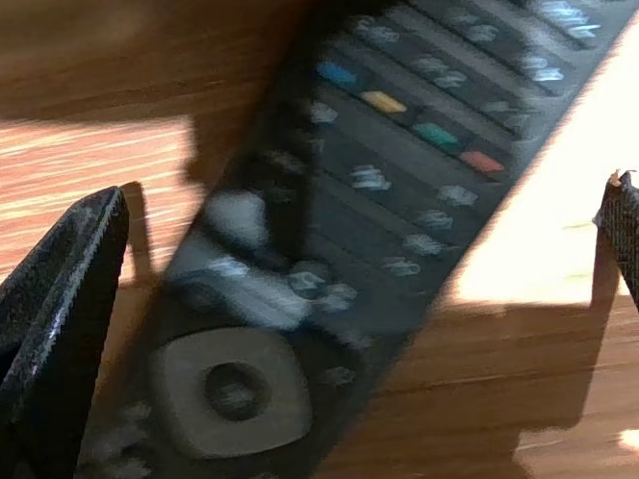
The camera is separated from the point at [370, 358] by 0.119 m.
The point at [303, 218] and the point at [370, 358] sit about 0.030 m from each other.
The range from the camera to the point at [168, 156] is 0.125 m.
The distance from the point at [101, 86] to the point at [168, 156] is 0.019 m.
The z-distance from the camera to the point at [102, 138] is 0.126 m.
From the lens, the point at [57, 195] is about 0.130 m away.
